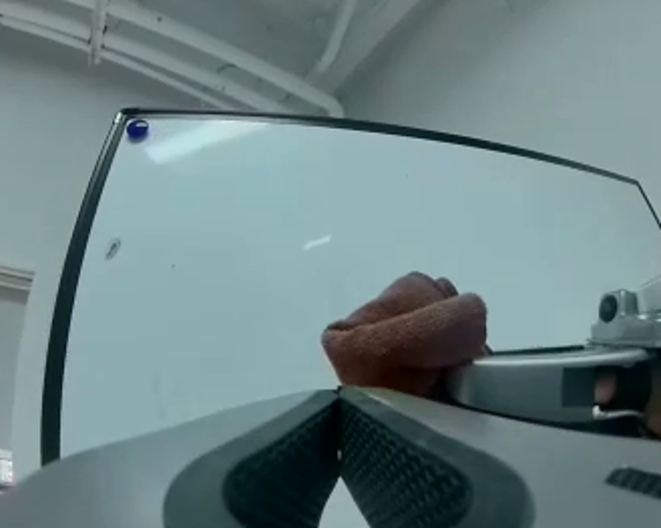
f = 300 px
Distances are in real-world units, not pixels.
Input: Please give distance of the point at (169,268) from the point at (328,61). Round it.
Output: approximately 1.71 m
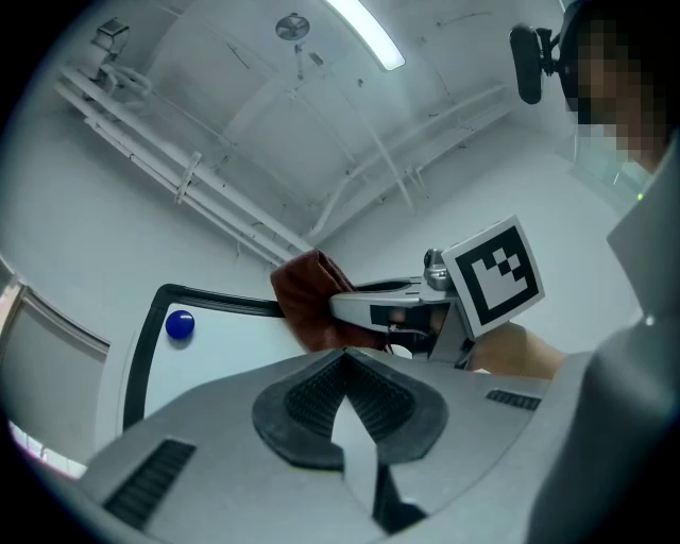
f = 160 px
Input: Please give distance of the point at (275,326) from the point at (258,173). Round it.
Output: approximately 2.06 m
